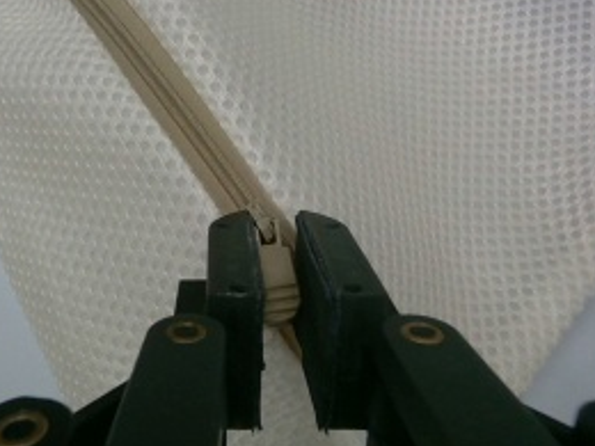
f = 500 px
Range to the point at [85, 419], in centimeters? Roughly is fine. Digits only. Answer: 6
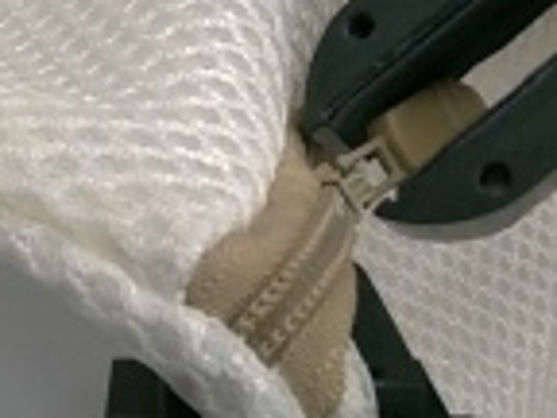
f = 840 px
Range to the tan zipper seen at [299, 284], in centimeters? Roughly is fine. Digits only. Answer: 7
